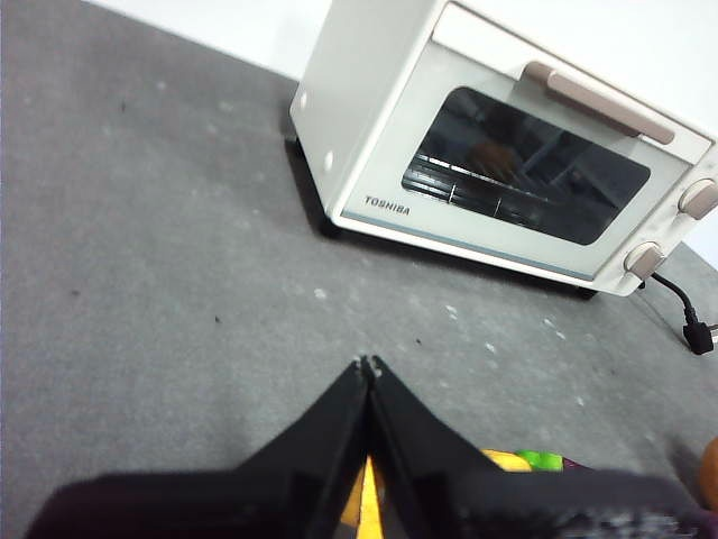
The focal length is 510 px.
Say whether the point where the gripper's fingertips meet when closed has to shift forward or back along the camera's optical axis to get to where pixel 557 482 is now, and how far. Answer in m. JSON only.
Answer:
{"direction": "back", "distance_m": 0.068}

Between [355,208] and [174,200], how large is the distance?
0.133m

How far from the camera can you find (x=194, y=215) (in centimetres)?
37.2

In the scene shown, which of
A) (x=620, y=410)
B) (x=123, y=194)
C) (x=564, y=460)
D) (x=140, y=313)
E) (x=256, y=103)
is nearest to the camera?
(x=140, y=313)

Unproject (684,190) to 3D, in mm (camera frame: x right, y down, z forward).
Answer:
(293, -74, 472)

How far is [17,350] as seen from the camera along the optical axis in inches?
9.06

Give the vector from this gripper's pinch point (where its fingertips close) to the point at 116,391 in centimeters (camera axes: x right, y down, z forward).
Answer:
(-11.7, 2.6, 11.3)

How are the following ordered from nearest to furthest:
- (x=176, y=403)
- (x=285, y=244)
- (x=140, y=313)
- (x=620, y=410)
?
(x=176, y=403)
(x=140, y=313)
(x=285, y=244)
(x=620, y=410)

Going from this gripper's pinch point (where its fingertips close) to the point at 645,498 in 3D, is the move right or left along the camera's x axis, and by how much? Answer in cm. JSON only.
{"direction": "right", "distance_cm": 2.8}

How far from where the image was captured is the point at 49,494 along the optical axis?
0.629 ft

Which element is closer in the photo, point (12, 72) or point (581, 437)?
point (581, 437)

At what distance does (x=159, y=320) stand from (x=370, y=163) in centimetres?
18.1

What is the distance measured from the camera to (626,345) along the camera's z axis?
1.741 ft

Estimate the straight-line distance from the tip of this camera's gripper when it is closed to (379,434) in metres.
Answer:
0.023

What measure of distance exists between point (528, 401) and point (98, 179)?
344 millimetres

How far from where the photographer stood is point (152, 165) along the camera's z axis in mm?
396

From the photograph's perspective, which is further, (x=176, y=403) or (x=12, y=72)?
(x=12, y=72)

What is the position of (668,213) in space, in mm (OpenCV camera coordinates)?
(286, -54, 488)

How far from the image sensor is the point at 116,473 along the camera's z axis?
208mm

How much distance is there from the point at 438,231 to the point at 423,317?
7.8cm

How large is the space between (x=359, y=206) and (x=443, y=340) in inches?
4.80

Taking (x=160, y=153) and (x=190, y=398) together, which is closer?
(x=190, y=398)

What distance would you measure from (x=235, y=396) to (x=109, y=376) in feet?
0.195

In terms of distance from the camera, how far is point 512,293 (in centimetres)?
50.4

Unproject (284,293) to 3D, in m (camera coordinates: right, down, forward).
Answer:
(-0.056, 0.016, 0.345)

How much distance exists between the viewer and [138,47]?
56.9 centimetres

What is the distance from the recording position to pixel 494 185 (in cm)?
41.6
